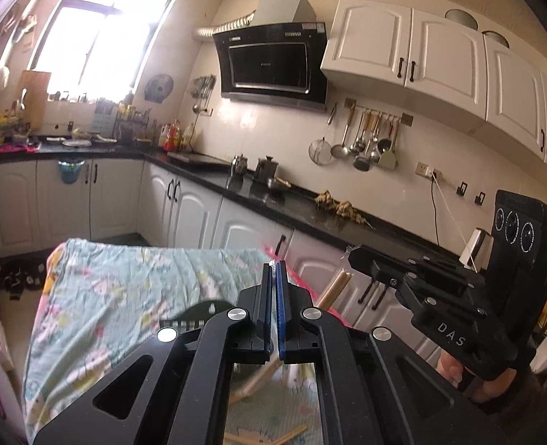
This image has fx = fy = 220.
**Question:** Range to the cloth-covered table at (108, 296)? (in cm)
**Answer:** Around 39.4 cm

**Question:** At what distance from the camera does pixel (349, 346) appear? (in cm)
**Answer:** Around 6.1 cm

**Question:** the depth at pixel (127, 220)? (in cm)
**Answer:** Around 142.0 cm

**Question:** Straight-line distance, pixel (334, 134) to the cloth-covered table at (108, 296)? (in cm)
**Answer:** Around 135.4 cm

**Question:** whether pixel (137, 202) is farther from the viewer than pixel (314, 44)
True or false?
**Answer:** True

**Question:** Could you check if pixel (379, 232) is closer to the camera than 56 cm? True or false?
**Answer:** False

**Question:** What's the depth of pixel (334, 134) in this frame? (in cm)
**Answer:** Around 125.9 cm

